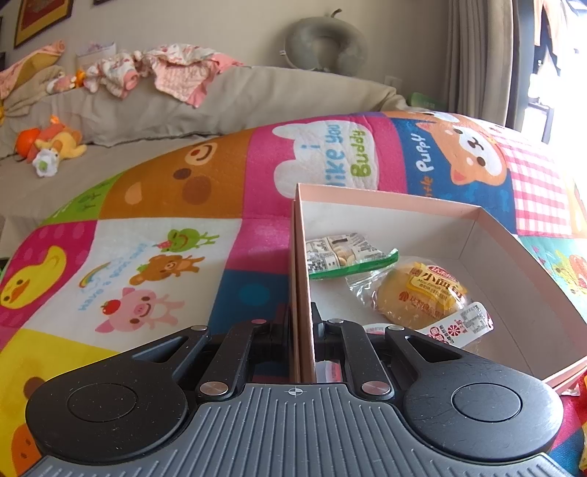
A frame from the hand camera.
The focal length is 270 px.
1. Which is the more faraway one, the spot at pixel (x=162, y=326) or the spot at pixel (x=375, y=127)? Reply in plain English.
The spot at pixel (x=375, y=127), I'd say.
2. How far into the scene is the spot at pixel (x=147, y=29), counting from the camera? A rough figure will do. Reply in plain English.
The camera is 0.84 m from the spot at pixel (x=147, y=29).
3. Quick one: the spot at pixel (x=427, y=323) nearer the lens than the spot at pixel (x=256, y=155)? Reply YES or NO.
YES
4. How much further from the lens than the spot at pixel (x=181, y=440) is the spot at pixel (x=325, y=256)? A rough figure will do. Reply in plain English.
0.17 m, approximately.
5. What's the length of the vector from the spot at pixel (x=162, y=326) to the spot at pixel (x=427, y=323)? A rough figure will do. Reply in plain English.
approx 0.18 m
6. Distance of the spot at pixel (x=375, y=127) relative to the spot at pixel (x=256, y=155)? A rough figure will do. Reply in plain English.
~0.17 m
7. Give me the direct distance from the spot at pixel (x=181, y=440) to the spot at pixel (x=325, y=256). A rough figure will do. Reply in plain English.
The distance is about 0.18 m.
